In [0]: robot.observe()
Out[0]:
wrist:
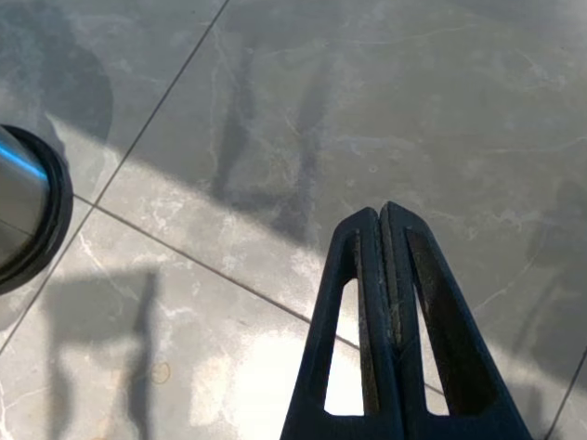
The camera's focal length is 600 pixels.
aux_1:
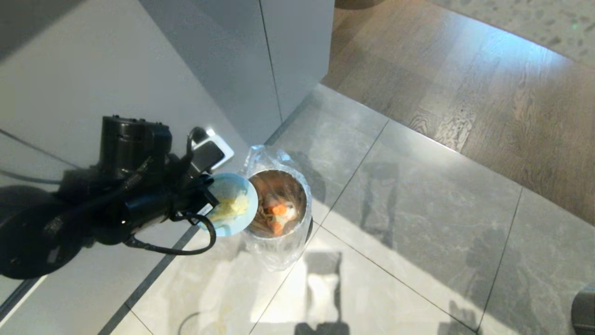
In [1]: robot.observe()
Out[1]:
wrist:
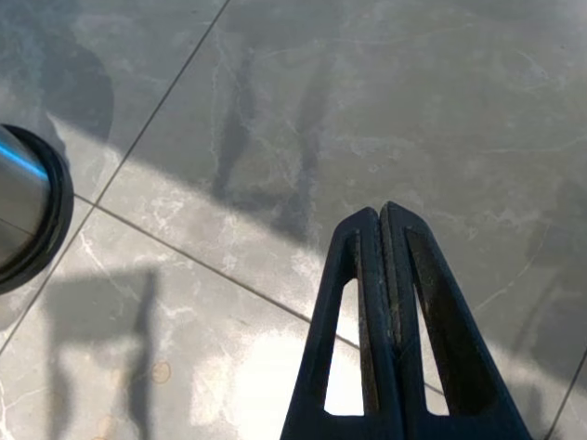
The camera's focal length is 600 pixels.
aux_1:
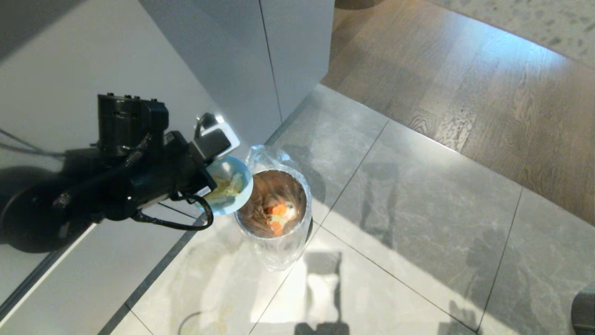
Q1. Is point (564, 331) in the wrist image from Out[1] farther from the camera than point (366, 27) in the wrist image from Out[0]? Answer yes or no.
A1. No

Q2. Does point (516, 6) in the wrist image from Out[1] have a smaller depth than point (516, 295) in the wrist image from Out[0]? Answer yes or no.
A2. No

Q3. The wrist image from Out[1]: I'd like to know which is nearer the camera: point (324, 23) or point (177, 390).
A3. point (177, 390)

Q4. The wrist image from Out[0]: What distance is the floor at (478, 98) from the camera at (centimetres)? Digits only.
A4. 73.3

